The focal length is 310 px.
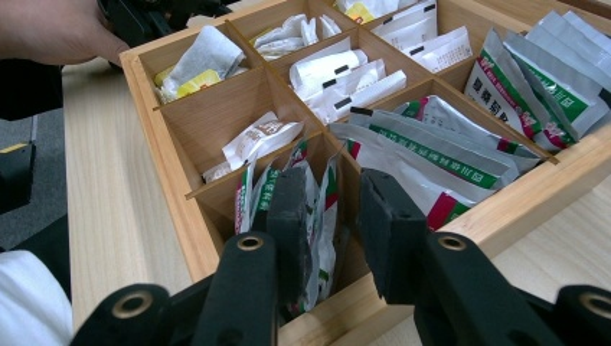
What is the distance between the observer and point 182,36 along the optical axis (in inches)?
8.85

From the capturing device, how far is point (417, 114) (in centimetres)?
16.1

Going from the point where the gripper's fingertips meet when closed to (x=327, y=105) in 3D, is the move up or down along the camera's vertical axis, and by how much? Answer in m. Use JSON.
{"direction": "up", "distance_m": 0.044}

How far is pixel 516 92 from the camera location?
0.482ft

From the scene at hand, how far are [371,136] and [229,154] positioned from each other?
10.7cm

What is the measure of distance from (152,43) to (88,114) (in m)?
0.132

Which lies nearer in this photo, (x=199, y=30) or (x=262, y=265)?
(x=262, y=265)

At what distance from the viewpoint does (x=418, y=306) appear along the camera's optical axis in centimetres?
7.2

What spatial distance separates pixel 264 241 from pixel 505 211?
0.098 meters

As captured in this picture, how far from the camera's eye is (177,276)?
194 millimetres

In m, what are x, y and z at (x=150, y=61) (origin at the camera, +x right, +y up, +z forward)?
(-0.111, 0.080, 0.223)

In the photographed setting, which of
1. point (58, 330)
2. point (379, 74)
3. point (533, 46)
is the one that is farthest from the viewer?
point (58, 330)

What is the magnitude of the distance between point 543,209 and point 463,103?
0.064 metres

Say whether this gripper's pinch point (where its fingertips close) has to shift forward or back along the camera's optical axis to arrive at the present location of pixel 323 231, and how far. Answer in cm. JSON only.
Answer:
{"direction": "forward", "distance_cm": 2.9}

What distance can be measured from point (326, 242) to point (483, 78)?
0.398 feet

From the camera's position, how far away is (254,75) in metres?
0.193

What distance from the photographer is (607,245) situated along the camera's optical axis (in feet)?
0.588

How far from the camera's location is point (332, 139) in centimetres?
14.9

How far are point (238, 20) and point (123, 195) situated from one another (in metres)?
0.159

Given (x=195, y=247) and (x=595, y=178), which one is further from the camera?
(x=595, y=178)

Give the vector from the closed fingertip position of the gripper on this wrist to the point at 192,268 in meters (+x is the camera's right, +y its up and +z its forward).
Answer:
(-0.051, -0.029, 0.005)

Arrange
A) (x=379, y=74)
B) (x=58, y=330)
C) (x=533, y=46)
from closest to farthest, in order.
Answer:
(x=533, y=46) < (x=379, y=74) < (x=58, y=330)

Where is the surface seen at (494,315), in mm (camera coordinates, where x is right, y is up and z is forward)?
(30, -22, 49)

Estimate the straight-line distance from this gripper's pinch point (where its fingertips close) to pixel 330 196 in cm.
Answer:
2.8

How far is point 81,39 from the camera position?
0.880 ft

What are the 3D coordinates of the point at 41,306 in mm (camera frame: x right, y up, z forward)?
(-200, -101, 236)

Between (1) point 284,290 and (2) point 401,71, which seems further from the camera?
(2) point 401,71
